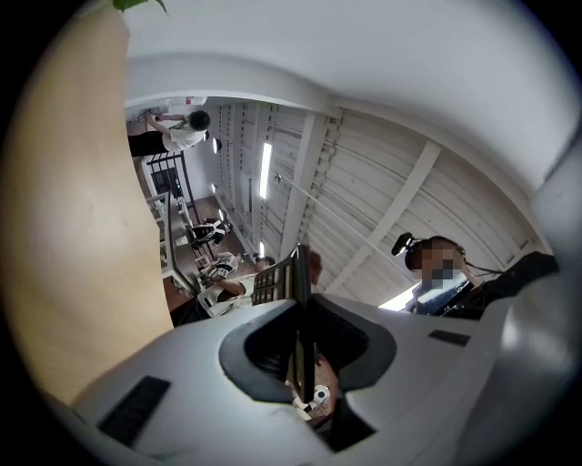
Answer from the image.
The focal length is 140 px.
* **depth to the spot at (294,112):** 2.28 m.
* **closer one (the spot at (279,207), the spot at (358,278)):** The spot at (358,278).
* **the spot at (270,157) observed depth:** 2.45 m.
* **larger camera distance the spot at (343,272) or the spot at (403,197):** The spot at (343,272).
